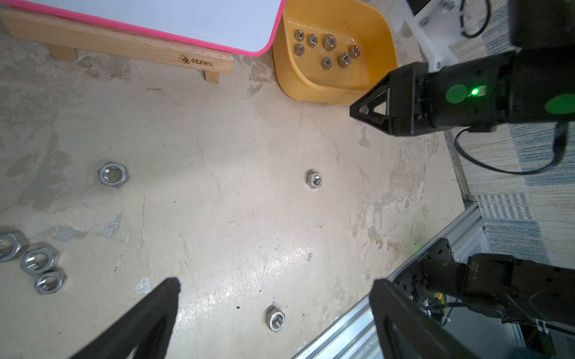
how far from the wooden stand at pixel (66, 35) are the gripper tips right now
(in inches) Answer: 10.4 in
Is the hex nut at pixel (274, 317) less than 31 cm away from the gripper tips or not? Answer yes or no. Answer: yes
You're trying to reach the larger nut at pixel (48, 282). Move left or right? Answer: left
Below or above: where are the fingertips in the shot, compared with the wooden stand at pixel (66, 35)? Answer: below
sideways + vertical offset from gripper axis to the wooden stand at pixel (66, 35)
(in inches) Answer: left 7.4 in and up 4.4 in
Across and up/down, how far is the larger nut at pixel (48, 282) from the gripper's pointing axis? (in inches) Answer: left 8.6 in and down 3.3 in
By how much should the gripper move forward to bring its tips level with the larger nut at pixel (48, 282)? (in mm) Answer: 64 mm
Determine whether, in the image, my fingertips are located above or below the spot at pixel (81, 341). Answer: above
